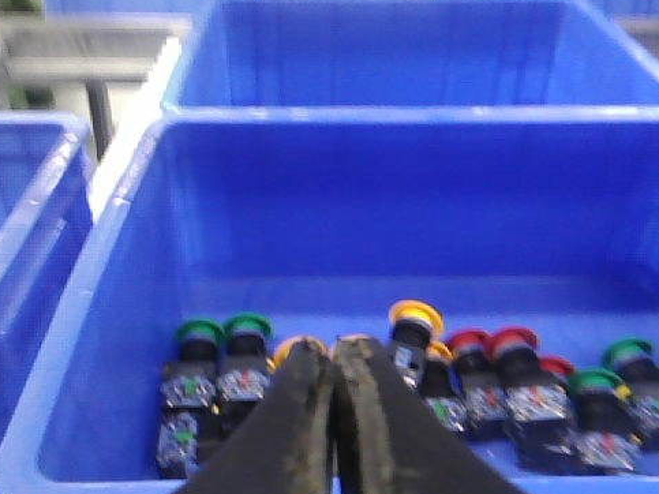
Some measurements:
Question: How much distance separates the camera from point (426, 268)?
Answer: Approximately 22.6 in.

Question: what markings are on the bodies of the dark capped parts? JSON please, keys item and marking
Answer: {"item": "dark parts with coloured caps", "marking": "pale grey or silvery patches, some with small green or red spots"}

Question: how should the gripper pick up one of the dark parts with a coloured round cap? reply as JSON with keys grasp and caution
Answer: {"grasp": "close the jaws on the sides of the dark body, below the cap", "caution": "go in slowly and avoid knocking the neighbouring parts"}

Question: distance from camera to the blue crate at (100, 292)?
Answer: Approximately 13.5 in.

Question: camera to the point at (415, 317) distance pls
Answer: Approximately 18.4 in.

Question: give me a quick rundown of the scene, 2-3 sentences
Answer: The gripper is reaching into a blue plastic crate holding a bunch of dark parts with round green, red and yellow-orange caps. Most of them sit close together along the near side of the crate, and the back is clear. Other blue crates are visible behind and to the left.

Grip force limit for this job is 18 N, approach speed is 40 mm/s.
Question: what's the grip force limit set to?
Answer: 18 N

